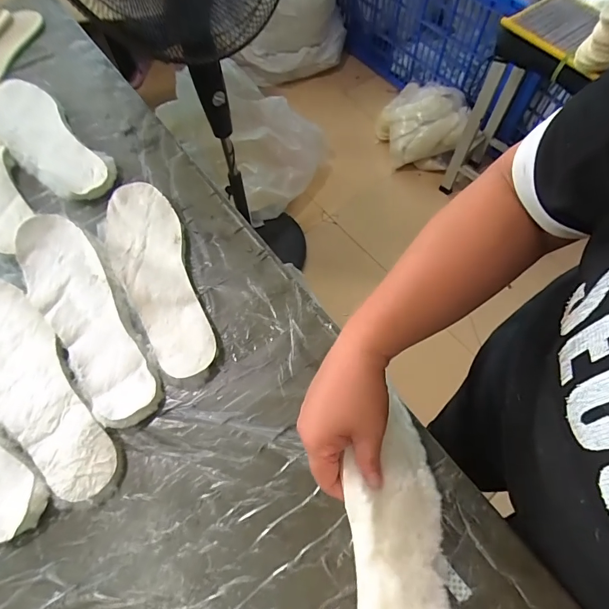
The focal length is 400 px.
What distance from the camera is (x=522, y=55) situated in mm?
1073

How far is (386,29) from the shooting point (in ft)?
5.230

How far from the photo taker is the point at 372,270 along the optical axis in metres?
1.383

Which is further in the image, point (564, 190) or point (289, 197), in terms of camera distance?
point (289, 197)

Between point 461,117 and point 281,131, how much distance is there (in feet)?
2.173

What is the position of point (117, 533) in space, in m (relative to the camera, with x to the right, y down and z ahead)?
(-0.178, 0.218, 0.377)

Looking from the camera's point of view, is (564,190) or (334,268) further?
(334,268)

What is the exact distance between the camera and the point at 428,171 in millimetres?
1591

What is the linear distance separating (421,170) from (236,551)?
5.034 ft

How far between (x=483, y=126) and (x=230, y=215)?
1263 millimetres

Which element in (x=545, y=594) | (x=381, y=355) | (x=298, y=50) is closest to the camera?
(x=381, y=355)

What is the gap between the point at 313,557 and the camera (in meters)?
0.369

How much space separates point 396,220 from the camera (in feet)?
5.636

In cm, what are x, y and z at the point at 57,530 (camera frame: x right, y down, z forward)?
(-23.5, 21.5, 37.9)

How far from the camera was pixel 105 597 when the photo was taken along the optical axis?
356 millimetres

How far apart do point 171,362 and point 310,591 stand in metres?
0.255

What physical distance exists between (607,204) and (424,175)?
58.03 inches

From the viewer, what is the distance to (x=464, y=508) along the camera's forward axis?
0.381m

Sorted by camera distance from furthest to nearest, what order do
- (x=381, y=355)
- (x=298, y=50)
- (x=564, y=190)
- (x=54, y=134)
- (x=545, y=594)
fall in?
(x=298, y=50), (x=54, y=134), (x=545, y=594), (x=381, y=355), (x=564, y=190)

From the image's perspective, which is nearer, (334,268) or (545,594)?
(545,594)

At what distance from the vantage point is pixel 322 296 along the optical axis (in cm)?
133.1

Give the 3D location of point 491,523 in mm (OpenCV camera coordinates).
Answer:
(177, 208, 377)

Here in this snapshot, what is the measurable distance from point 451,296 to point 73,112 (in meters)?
0.604
